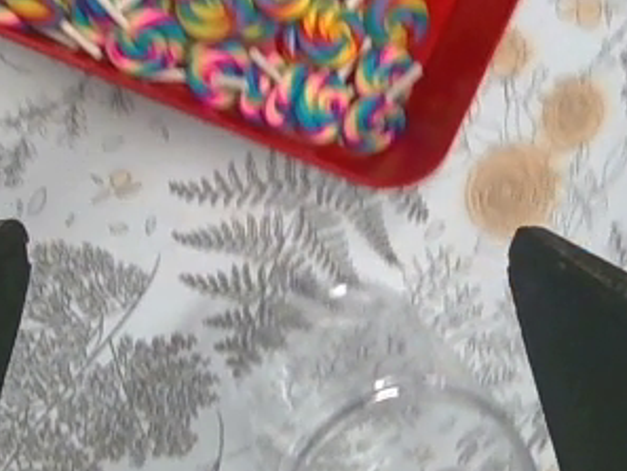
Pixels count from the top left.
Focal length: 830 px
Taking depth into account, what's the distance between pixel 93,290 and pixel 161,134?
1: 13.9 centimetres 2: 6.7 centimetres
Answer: 2
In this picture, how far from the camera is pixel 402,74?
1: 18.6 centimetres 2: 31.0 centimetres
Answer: 2
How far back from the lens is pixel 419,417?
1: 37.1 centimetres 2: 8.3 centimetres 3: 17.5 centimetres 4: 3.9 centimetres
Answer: 1
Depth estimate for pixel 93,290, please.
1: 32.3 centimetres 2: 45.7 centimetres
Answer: 1
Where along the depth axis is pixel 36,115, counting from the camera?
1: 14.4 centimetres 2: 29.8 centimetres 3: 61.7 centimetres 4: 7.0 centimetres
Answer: 2
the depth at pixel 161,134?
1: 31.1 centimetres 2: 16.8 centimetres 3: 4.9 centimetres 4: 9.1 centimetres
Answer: 1
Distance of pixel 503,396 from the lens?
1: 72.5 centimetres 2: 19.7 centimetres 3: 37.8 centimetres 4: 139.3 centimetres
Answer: 3
